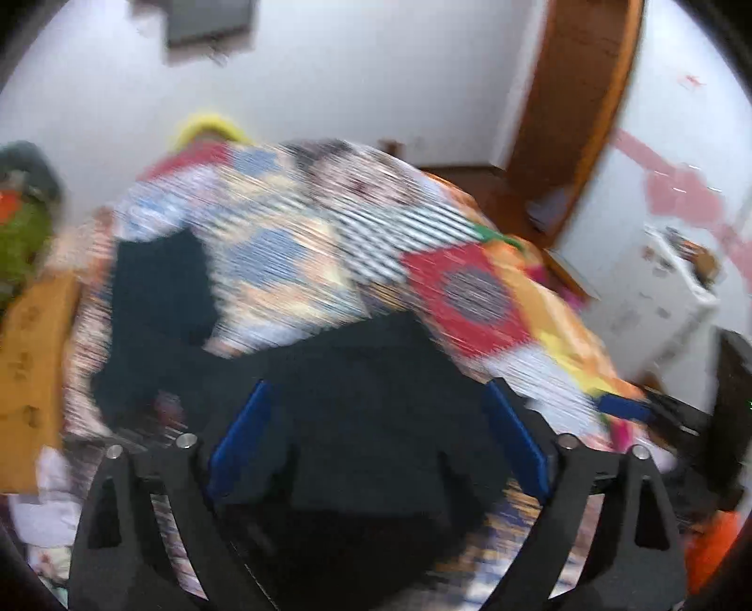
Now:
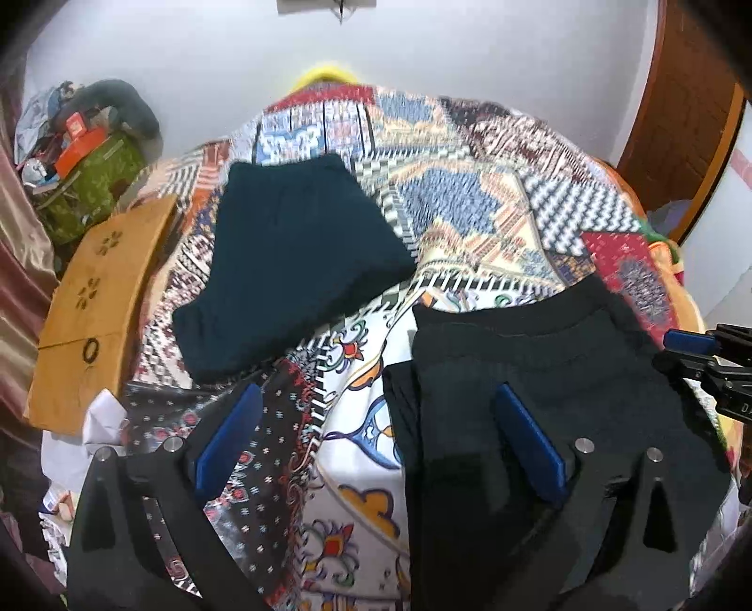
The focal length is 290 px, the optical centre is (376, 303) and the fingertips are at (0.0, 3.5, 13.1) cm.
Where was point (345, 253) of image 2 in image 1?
[183, 317]
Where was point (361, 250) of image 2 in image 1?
[191, 314]
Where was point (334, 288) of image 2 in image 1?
[179, 345]
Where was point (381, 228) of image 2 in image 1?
[206, 294]
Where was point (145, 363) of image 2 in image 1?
[71, 418]
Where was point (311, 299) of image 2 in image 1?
[167, 356]
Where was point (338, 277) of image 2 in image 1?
[179, 337]
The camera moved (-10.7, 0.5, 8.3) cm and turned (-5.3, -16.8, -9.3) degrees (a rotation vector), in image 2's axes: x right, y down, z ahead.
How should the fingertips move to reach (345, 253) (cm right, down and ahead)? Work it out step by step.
Match in image 1: (183, 317)
Lens distortion: too large to triangulate
Depth ≈ 26.5 cm
Right of the camera = (x - centre x) · depth / focal length = (345 - 376) · 26.5 / 290 = -2.8 cm
Down from the camera = (y - centre y) · depth / focal length = (253 - 303) · 26.5 / 290 = -4.6 cm
Offset = (right, down, depth) - fingertips = (-2.8, -4.6, 26.5) - (0.0, 3.5, 13.1) = (-2.8, -8.1, 13.4) cm
Between the fingers? no
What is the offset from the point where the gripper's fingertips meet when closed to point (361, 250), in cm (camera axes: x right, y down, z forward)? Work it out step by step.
Match in image 1: (191, 314)
Lens distortion: too large to triangulate
Depth ≈ 25.9 cm
Right of the camera ≈ -1.4 cm
Down from the camera ≈ -4.9 cm
Offset = (right, down, depth) - fingertips = (-1.4, -4.9, 25.9) - (0.0, 3.5, 13.1) = (-1.4, -8.4, 12.8) cm
Between the fingers? no
